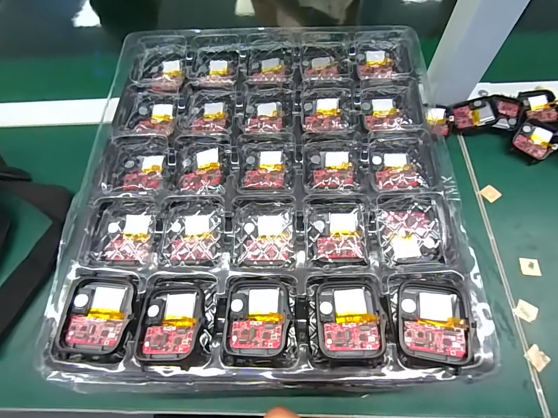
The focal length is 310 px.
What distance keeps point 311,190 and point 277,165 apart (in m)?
0.037

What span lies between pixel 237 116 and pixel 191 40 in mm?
94

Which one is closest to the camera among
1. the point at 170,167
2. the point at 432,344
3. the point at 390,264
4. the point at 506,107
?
the point at 432,344

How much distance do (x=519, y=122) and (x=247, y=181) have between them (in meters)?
0.304

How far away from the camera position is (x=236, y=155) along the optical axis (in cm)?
24.2

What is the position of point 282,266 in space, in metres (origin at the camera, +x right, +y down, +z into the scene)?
(0.002, 0.039, 0.206)

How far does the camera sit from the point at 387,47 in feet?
0.939

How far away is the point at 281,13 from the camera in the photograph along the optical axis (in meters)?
1.233

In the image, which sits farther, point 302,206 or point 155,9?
point 155,9

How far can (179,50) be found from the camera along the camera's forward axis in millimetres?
294

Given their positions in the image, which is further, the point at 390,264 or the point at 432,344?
the point at 390,264

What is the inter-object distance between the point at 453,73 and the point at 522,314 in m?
0.235

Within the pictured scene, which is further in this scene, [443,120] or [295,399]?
[443,120]

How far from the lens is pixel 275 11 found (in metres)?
1.227

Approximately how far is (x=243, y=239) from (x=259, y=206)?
0.027 meters

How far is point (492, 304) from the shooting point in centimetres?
26.0

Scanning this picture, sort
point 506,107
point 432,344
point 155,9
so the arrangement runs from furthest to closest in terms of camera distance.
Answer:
1. point 155,9
2. point 506,107
3. point 432,344

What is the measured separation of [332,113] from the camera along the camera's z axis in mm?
265

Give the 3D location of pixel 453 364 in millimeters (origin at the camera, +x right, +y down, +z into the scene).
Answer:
(92, 82, 163)

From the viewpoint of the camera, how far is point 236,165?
0.787ft

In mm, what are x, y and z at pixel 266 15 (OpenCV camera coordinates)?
(-50, -774, 1233)

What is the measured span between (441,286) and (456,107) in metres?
0.253

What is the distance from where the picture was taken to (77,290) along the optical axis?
18.9cm
